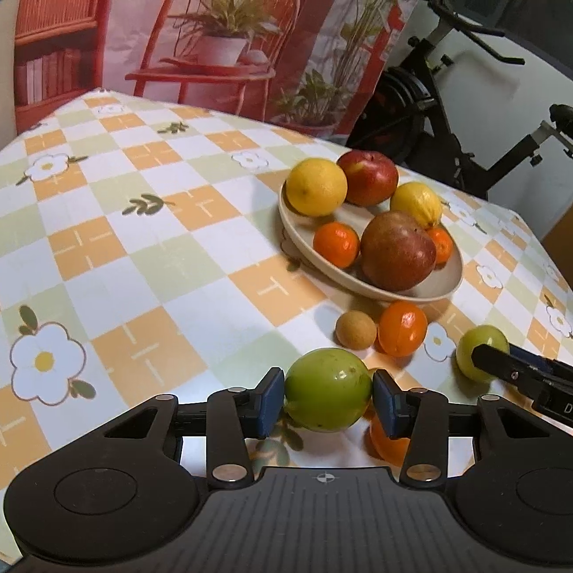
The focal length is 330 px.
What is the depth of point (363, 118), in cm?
130.5
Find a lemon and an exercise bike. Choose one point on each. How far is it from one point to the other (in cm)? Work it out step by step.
Lemon: at (317, 186), depth ≈ 27.5 cm
Exercise bike: at (405, 98), depth ≈ 114.1 cm
Difference across the image ≈ 79.0 cm
Depth difference = 114.1 - 27.5 = 86.6 cm
Distance = √(difference across the image² + depth difference²) = √(79.0² + 86.6²) = 117.2 cm
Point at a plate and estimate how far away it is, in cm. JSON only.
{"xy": [444, 279], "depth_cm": 30.9}
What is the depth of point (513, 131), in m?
1.144
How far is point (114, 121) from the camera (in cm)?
31.9
